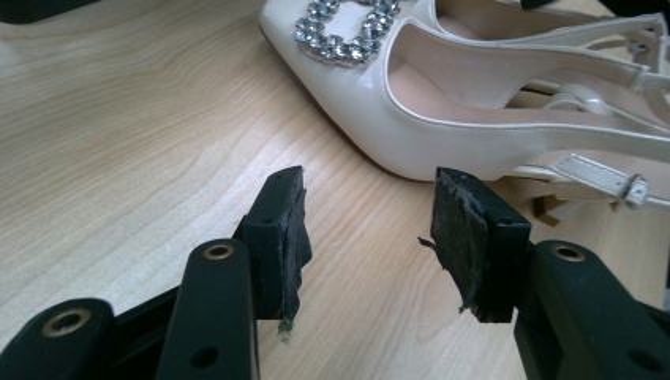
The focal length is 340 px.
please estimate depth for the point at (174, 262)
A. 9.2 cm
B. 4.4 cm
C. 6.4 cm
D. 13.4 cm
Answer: D.
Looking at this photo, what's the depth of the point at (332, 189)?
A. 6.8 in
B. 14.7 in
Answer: A.
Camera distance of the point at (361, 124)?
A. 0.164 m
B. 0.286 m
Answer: A.
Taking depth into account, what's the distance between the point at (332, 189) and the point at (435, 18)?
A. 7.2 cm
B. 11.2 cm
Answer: B.
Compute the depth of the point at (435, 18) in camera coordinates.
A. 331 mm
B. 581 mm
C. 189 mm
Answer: C.
